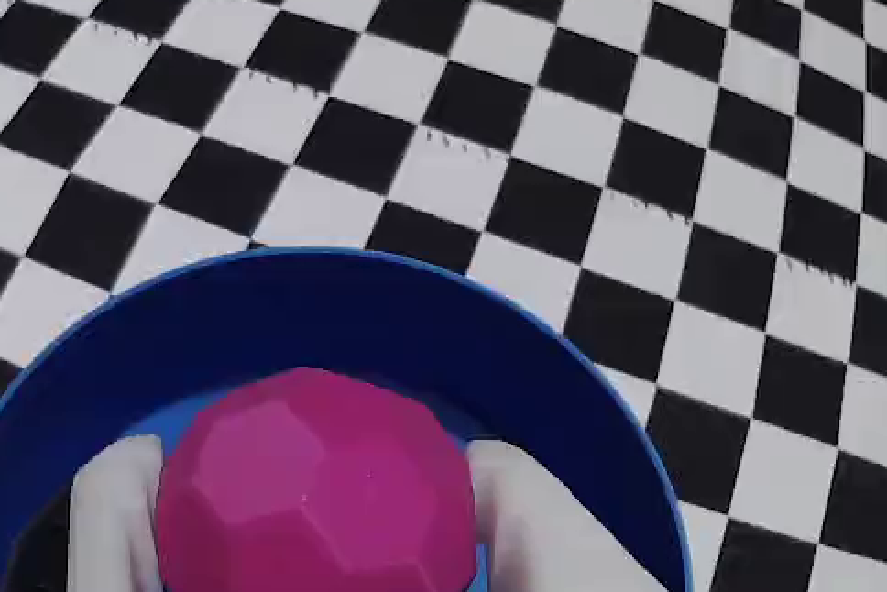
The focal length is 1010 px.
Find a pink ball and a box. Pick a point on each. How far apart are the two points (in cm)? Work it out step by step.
Pink ball: at (316, 521), depth ≈ 9.8 cm
Box: at (264, 301), depth ≈ 15.3 cm
Gap across the image ≈ 2.4 cm
Depth gap = 15.3 − 9.8 = 5.5 cm
Straight-line distance = √(gap across the image² + depth gap²) = √(2.4² + 5.5²) = 6.0 cm
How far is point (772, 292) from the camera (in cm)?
19.2
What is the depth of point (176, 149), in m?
0.20
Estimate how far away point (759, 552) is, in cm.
16.6
